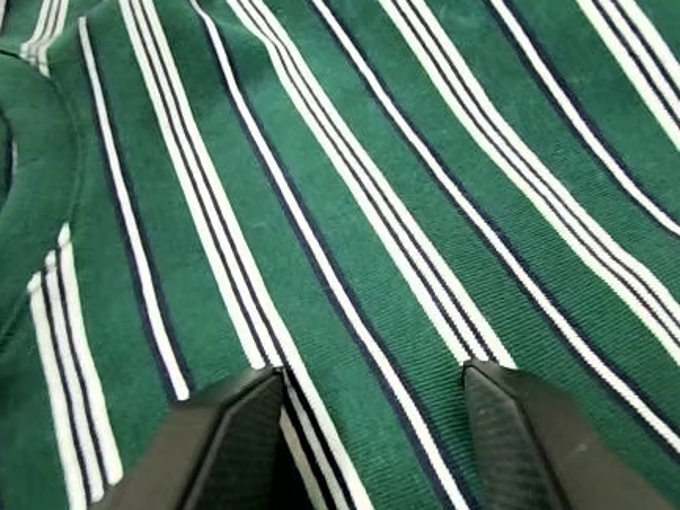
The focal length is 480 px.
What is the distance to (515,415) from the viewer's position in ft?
0.221

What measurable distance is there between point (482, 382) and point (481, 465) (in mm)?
15

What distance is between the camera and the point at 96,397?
0.344 ft

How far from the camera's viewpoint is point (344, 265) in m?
0.117

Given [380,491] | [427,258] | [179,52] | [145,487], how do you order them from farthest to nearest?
[179,52] > [427,258] > [380,491] > [145,487]

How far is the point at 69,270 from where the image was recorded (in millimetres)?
124

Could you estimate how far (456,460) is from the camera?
0.088 metres

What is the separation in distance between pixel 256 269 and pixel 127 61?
8.8 centimetres

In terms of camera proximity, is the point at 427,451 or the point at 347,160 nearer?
the point at 427,451

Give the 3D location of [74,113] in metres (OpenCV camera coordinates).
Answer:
(-0.075, -0.039, 0.152)

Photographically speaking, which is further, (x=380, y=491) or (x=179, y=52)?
(x=179, y=52)

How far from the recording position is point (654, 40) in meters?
0.130

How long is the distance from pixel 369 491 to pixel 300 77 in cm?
12.3

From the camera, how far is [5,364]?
0.112 metres

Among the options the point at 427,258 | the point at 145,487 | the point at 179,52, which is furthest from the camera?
the point at 179,52

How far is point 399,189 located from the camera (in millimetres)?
126

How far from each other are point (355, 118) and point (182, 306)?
2.84 inches

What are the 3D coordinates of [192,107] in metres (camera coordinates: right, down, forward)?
(-0.042, -0.042, 0.151)

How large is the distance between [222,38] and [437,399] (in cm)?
13.4

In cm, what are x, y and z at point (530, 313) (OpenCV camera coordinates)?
(4.3, 1.3, 10.3)

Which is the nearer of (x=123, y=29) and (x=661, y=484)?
(x=661, y=484)

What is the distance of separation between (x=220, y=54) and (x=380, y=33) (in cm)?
5.0

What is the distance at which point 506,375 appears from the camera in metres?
0.077
